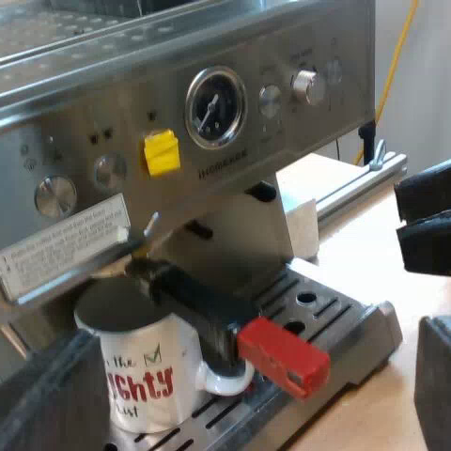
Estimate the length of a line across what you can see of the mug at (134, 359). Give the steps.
Real size ≈ 11.3 cm
Edges: (74, 315), (198, 405)
Size in the image = sqrt((198 - 74)^2 + (405 - 315)^2) = 153 px
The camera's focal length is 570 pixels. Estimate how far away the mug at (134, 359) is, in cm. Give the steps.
Depth = focal length * real size / size in the image = 570 * 11.3 / 153 = 42.1 cm
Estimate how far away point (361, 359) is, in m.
0.48
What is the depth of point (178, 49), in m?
0.29
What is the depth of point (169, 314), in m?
0.38
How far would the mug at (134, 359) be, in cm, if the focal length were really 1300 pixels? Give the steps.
Depth = focal length * real size / size in the image = 1300 * 11.3 / 153 = 96.0 cm
